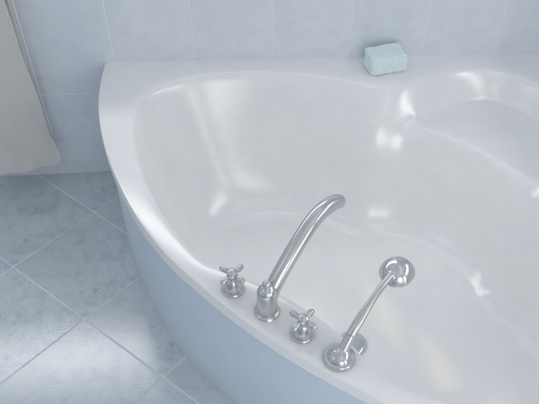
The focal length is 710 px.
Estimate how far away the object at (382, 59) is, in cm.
234.4
